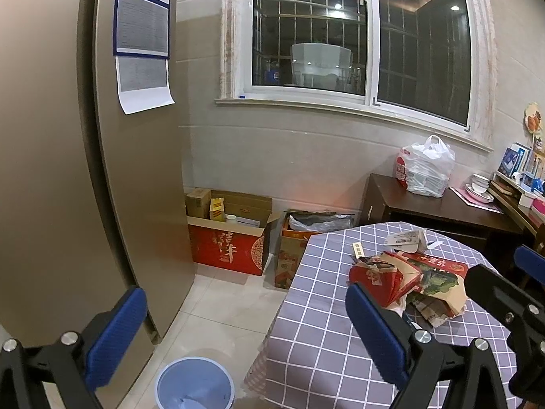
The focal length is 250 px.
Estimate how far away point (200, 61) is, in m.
1.098
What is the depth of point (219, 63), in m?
1.083
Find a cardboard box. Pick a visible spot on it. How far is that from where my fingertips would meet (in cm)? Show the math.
Where the fingertips would meet: pixel (246, 280), depth ≈ 13.1 cm
Cardboard box: pixel (239, 247), depth ≈ 130.8 cm
Ahead = object depth − fingertip depth = 130.8 − 13.1 = 117.7 cm
Right of the fingertips ≈ -4.0 cm
Down from the fingertips ≈ 13.2 cm
Distance = √(ahead² + right² + down²) = √(117.7² + (-4.0)² + 13.2²) = 118.5 cm
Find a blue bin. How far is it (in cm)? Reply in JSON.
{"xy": [194, 388], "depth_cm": 72.4}
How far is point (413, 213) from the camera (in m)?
0.766
